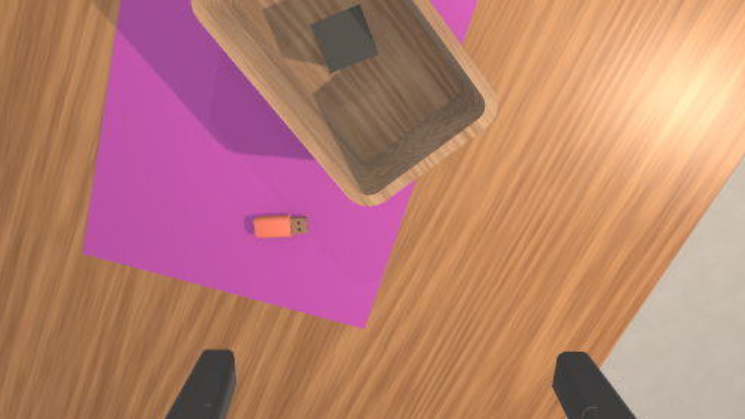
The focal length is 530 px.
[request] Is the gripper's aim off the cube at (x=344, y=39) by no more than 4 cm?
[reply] Nope
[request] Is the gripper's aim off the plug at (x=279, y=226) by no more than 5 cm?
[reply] Nope
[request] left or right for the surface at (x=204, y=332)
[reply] I'm going with left.
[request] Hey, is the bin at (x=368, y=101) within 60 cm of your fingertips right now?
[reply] Yep
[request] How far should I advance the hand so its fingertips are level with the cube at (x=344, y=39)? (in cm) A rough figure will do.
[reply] The cube at (x=344, y=39): 23 cm.
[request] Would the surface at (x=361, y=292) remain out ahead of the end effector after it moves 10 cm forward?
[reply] Yep
